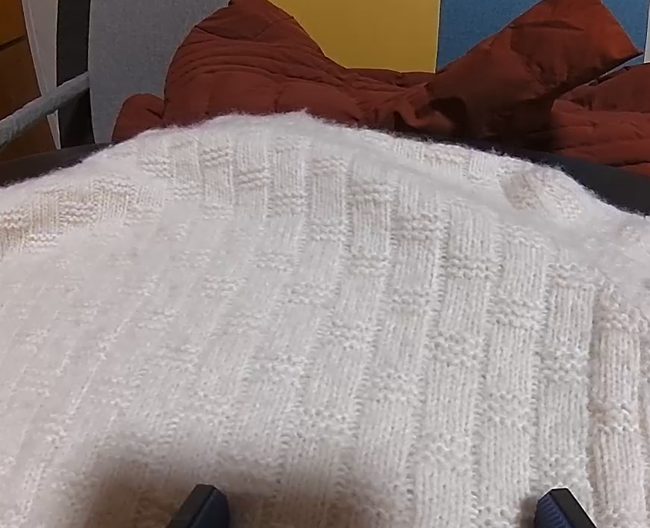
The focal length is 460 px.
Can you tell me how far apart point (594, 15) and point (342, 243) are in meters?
0.254

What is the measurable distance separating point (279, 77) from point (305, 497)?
0.575m

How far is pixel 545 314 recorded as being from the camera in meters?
0.144

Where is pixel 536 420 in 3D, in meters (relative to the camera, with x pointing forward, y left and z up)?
(0.117, -0.061, -0.044)

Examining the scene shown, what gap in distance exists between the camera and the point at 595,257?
158 mm

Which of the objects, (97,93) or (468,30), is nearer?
(468,30)

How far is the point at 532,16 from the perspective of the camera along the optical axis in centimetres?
27.5

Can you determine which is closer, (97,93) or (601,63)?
(601,63)

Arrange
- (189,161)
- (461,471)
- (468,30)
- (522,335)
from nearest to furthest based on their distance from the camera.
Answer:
(461,471), (522,335), (189,161), (468,30)

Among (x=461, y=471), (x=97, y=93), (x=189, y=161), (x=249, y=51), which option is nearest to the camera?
(x=461, y=471)

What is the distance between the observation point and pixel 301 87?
0.518 m

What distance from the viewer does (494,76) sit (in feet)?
0.981

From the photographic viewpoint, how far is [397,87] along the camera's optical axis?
2.023 ft

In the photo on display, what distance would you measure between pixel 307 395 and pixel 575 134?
35.7 centimetres

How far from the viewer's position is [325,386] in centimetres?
13.5

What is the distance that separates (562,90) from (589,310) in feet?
0.735

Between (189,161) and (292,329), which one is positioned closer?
(292,329)

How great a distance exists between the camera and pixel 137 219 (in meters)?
0.220

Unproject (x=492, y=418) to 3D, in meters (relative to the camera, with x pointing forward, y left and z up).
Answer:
(0.120, -0.048, -0.043)

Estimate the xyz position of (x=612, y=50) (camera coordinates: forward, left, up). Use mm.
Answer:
(253, -189, 164)

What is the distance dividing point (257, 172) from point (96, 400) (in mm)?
133

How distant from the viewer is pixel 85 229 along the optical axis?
8.63 inches

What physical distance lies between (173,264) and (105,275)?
3.3cm
